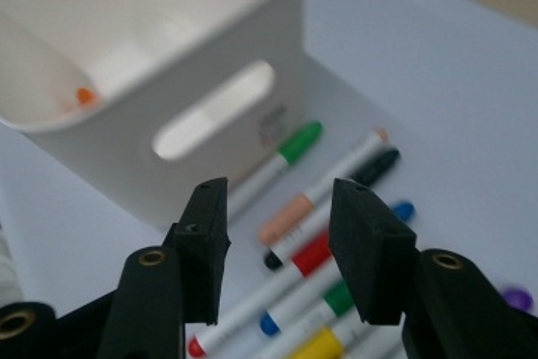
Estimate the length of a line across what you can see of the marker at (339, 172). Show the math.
Real size ≈ 13.4 cm
Endpoints: (261, 240), (385, 132)
Apparent size = √((385 - 261)² + (240 - 132)²) = 164 px
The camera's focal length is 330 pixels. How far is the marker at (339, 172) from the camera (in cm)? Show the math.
Depth = focal length × real size / apparent size = 330 × 13.4 / 164 = 27.0 cm
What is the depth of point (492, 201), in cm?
23.7
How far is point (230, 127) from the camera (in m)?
0.208
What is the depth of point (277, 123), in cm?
24.0
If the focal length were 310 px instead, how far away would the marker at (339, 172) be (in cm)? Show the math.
Depth = focal length × real size / apparent size = 310 × 13.4 / 164 = 25.3 cm
